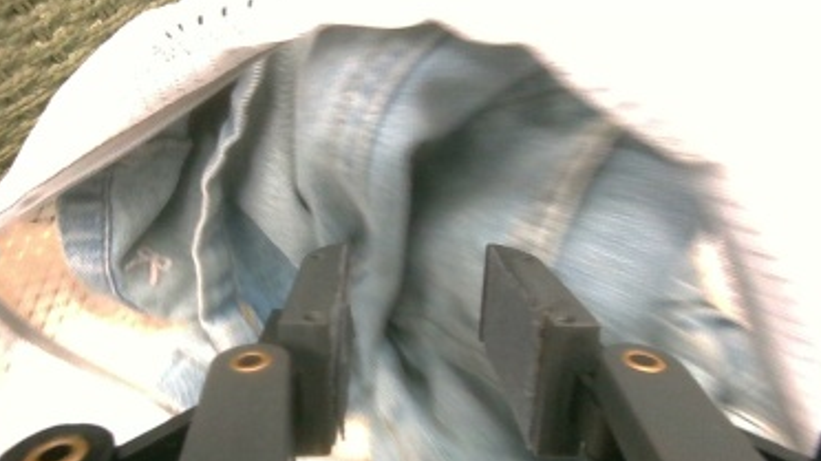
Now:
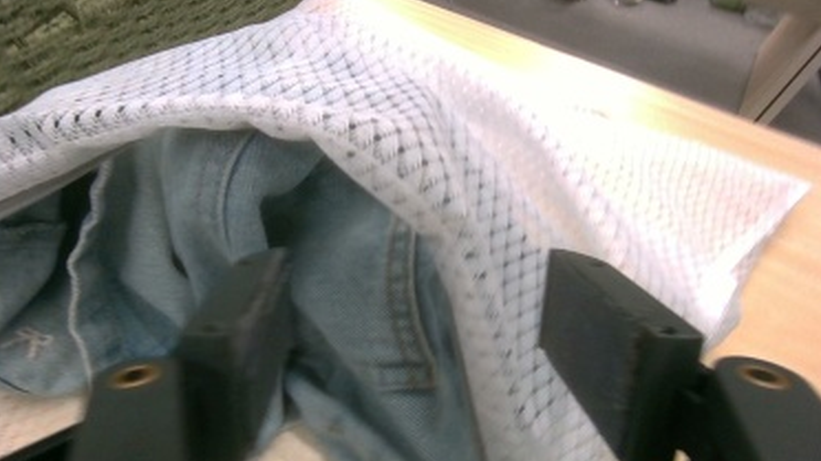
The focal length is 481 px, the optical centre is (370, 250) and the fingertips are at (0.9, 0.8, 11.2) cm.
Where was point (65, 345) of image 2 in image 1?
[183, 271]
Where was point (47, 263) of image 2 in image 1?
[170, 183]
